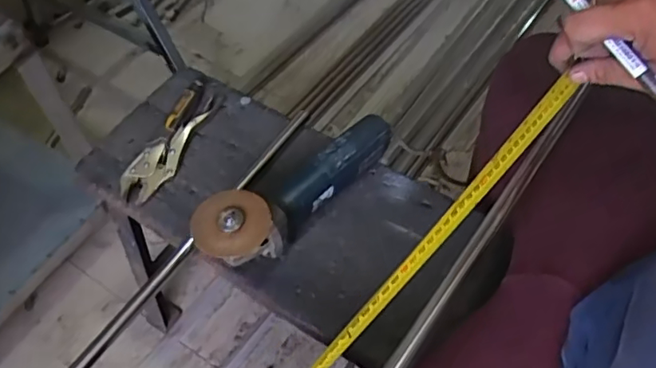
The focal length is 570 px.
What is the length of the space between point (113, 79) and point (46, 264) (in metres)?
0.605

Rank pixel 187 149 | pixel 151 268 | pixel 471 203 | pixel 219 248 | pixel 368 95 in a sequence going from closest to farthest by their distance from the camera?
1. pixel 471 203
2. pixel 219 248
3. pixel 187 149
4. pixel 151 268
5. pixel 368 95

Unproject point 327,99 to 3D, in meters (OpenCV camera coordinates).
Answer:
(-0.001, -0.193, 1.301)

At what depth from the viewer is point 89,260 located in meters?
1.155

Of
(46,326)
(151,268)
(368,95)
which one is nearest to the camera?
(151,268)

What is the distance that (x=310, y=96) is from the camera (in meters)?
1.277

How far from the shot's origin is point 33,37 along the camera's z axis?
4.559 ft

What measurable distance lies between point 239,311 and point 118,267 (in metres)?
0.283

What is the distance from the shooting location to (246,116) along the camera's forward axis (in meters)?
0.834

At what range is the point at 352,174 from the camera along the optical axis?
738mm

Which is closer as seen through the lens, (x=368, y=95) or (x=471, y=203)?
(x=471, y=203)

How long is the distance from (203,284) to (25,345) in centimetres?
34.3

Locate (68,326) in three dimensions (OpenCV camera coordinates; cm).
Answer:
(-49.2, 27.1, 107.2)

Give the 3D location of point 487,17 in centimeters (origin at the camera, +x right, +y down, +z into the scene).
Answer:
(39.3, -41.3, 139.9)

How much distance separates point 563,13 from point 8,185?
1.290 m

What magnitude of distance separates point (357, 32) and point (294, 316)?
93.0 centimetres

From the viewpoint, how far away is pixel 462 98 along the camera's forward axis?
1.242m

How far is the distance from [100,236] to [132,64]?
0.480 metres

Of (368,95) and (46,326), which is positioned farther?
(368,95)

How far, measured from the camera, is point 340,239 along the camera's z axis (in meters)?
0.700

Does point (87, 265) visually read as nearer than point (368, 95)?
Yes

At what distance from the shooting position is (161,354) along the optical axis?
103.8 centimetres

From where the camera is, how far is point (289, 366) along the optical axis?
1.020 meters
